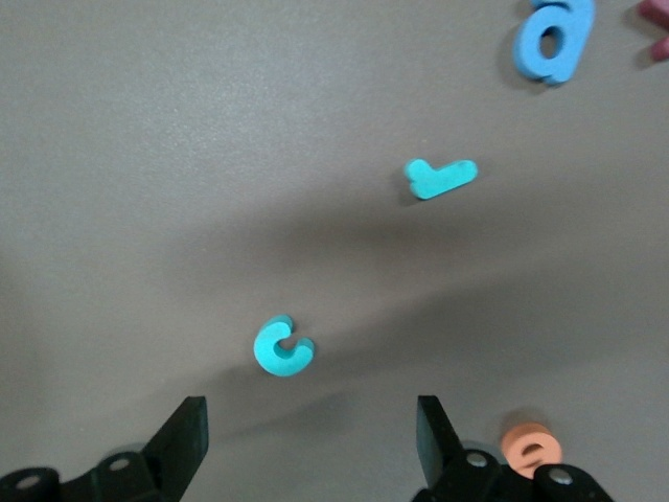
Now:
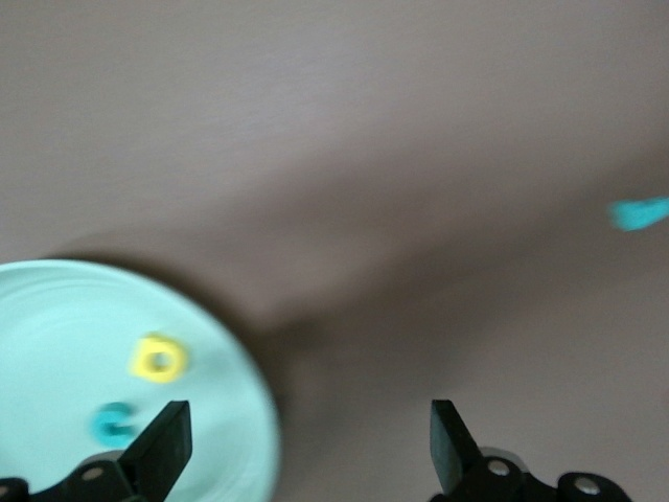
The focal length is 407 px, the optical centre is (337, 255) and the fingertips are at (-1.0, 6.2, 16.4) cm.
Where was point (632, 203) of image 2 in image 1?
[430, 164]
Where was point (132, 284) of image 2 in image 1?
out of view
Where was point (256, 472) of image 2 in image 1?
out of view
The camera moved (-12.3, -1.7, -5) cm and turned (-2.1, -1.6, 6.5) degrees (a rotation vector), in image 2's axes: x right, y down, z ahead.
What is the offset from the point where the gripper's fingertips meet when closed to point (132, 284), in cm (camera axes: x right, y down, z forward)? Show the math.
In image 1: out of view, so can't triangulate
Depth by eye ≈ 19.2 cm
Right of the camera = (x − centre x) × depth ÷ focal length = (132 − 337) × 19.2 ÷ 407 = -9.7 cm
Down from the camera = (y − centre y) × depth ÷ focal length = (284 − 255) × 19.2 ÷ 407 = 1.4 cm
From the fingertips = (right, down, depth) − fingertips = (-9.7, 1.4, 19.2) − (-1.0, 6.2, 16.4) = (-8.7, -4.8, 2.8) cm
Between the fingers? no
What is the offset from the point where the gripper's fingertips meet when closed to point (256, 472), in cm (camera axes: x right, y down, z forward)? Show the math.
In image 1: out of view, so can't triangulate
Depth by eye ≈ 21.8 cm
Right of the camera = (x − centre x) × depth ÷ focal length = (256 − 337) × 21.8 ÷ 407 = -4.3 cm
Down from the camera = (y − centre y) × depth ÷ focal length = (472 − 255) × 21.8 ÷ 407 = 11.6 cm
From the fingertips = (right, down, depth) − fingertips = (-4.3, 11.6, 21.8) − (-1.0, 6.2, 16.4) = (-3.3, 5.4, 5.4) cm
Between the fingers? no
